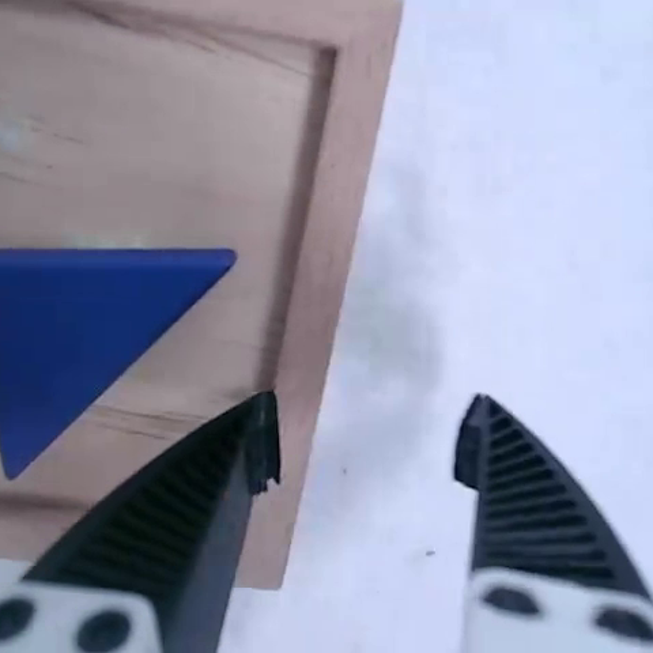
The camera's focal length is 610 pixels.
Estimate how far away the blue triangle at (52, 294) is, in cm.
12.4
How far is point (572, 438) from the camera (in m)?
0.15
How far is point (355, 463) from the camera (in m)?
0.15
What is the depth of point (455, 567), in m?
0.16
